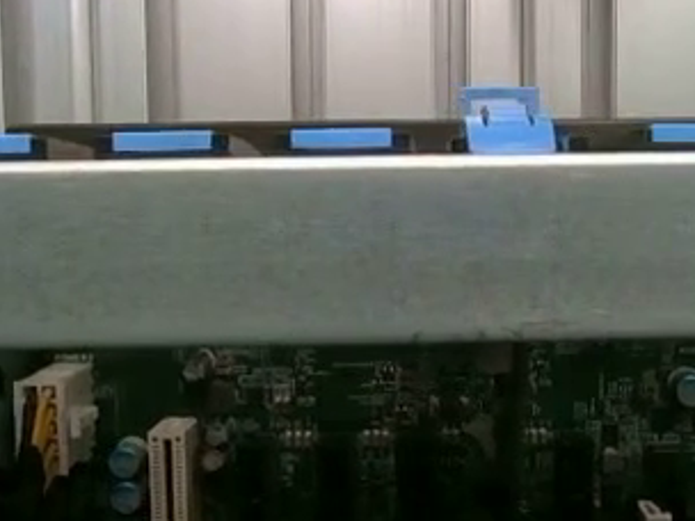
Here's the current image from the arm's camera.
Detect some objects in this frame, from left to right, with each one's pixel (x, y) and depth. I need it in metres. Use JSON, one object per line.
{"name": "white power connector", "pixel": [65, 389], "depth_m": 0.214}
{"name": "blue plastic clip", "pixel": [124, 142], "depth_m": 0.101}
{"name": "blue plastic clip", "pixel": [499, 119], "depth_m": 0.114}

